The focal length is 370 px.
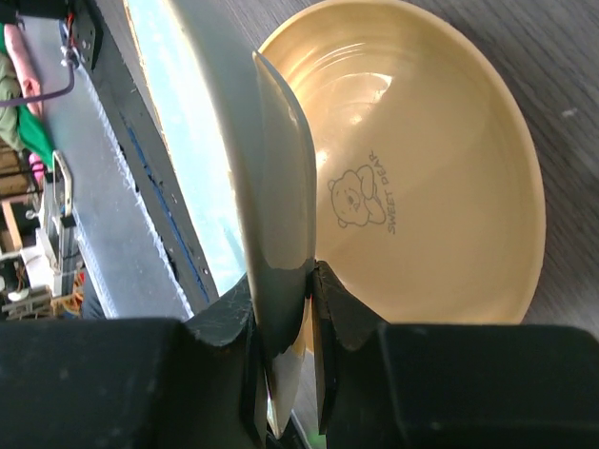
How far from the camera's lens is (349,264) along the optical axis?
0.23 m

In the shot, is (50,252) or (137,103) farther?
(50,252)

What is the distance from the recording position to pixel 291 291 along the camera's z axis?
0.12m

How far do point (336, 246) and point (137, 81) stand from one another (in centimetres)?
31.4

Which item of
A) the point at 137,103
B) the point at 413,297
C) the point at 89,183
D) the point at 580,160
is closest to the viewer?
the point at 580,160

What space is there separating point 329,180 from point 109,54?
0.38 m

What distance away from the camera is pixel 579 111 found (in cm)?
13.4

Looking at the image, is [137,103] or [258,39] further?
[137,103]

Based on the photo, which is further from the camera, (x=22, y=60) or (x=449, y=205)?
(x=22, y=60)

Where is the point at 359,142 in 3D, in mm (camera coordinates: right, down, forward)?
(33, -45, 202)

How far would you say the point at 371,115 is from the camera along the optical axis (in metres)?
0.19

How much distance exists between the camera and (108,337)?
3.4 cm

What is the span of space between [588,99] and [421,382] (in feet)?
0.48

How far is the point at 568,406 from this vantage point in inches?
1.17

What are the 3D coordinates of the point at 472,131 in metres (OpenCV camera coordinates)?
(0.072, -0.038, 0.153)

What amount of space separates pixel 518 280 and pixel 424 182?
0.202 ft

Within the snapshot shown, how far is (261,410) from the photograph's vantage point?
8.4 cm

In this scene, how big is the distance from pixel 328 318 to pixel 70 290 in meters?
1.23

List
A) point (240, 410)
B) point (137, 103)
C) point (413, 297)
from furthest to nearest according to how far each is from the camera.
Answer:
1. point (137, 103)
2. point (413, 297)
3. point (240, 410)

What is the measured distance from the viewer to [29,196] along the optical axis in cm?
334.3

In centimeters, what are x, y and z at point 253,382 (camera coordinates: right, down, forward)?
(-0.9, 3.0, 7.1)

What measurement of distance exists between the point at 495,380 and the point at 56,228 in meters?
1.09

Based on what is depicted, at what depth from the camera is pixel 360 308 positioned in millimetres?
93
